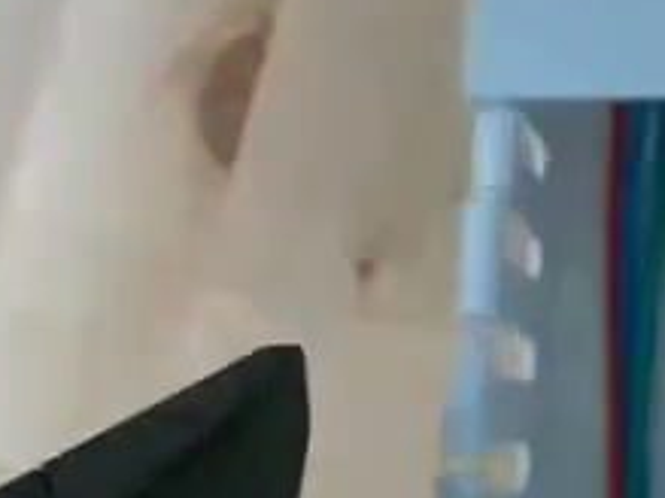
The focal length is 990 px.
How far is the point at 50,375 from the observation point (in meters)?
0.183

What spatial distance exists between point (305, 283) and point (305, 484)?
32 millimetres

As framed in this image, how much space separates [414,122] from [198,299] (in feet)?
0.154

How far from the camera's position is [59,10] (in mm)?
202

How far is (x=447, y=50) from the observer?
0.165 m

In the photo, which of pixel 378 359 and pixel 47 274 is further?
pixel 47 274

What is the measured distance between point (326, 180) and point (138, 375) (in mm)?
45

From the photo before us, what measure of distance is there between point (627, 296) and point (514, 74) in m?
0.040

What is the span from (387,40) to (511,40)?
0.164ft

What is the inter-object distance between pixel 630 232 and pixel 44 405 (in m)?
0.105

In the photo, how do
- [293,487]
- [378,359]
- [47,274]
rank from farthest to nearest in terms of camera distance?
[47,274]
[378,359]
[293,487]

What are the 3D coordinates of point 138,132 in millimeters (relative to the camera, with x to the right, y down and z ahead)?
(-33, -21, 188)

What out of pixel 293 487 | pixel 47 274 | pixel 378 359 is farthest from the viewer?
pixel 47 274

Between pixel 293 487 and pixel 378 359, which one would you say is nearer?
pixel 293 487

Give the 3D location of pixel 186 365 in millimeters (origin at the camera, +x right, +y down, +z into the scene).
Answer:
(-23, 19, 172)

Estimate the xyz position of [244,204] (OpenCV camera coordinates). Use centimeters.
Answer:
(-1.4, -0.8, 17.5)

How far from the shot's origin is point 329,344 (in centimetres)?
16.2

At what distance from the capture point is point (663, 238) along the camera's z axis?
140mm

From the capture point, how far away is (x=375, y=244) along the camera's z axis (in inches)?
6.39

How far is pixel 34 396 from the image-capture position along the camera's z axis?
184 millimetres

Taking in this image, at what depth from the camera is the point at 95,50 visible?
0.645 ft

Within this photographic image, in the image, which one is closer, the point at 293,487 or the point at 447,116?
the point at 293,487

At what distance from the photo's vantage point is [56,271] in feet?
0.618
